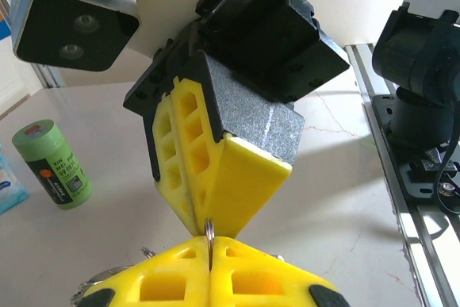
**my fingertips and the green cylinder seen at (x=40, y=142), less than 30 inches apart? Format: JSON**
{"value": true}

